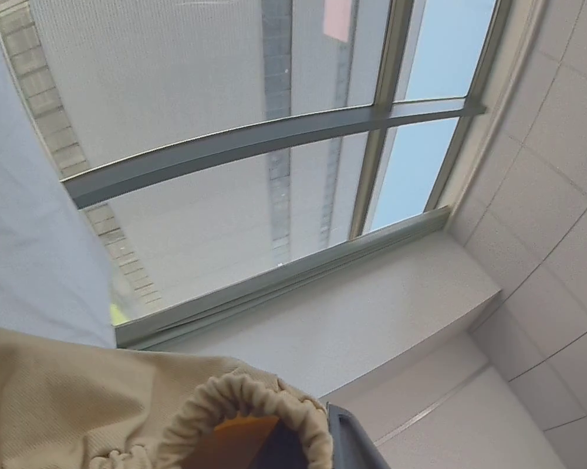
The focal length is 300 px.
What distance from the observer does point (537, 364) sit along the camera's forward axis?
2104 millimetres

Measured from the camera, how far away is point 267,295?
207.7 cm

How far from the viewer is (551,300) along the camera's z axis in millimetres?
1881

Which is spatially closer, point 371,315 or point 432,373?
point 371,315

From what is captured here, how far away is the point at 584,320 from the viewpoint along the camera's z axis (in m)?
1.627

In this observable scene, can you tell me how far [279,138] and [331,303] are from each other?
4.132 feet

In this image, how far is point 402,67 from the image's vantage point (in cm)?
158.2

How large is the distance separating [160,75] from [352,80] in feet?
3.187

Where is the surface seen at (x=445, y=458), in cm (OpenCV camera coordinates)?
(131.2, 195.3, 206.4)

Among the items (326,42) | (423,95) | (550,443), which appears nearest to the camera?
(326,42)

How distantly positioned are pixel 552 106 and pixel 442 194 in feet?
4.268

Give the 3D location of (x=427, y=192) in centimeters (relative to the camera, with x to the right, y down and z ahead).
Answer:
(121.3, -39.4, 262.3)

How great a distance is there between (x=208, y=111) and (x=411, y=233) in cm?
194.3

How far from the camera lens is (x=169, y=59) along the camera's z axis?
3.566 ft

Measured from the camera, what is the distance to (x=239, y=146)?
4.480 feet

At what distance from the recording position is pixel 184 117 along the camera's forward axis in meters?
1.293

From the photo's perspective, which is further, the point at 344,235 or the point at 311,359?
the point at 344,235

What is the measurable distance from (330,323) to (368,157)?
116.4 centimetres

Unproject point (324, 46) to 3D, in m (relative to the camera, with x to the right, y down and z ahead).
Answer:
(0.138, -0.908, 1.336)

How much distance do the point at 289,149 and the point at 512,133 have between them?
1646 mm

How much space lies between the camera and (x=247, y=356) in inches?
73.87

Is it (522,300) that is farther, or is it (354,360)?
(522,300)

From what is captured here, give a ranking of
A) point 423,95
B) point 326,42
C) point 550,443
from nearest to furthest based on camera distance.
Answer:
point 326,42, point 423,95, point 550,443
